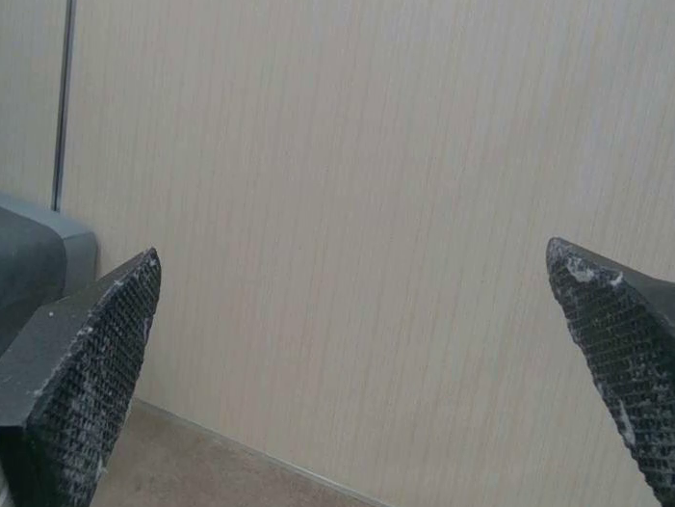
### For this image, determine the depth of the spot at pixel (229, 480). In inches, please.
Roughly 36.6 inches.

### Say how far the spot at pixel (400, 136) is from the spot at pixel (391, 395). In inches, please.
About 15.0 inches apart.

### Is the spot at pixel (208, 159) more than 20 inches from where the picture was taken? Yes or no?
Yes

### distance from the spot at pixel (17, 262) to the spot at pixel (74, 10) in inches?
Close to 16.2 inches.

